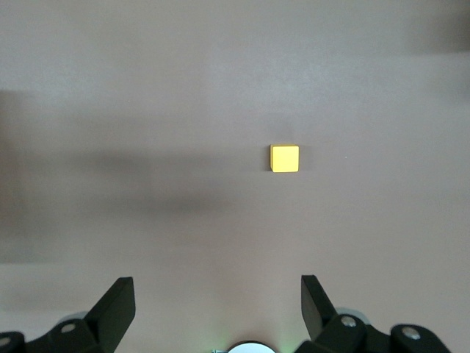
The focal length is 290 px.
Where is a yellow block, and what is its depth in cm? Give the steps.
Pixel: (284, 154)
Endpoints: (270, 158), (298, 158)
Span in the image = 298 - 270 = 28 px
Physical span ~ 5.3 cm
Depth = focal length * physical span / span in the image = 290 * 5.3 / 28 = 54.9 cm
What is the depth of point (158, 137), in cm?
58.8
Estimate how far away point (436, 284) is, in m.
0.64
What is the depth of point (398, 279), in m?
0.64
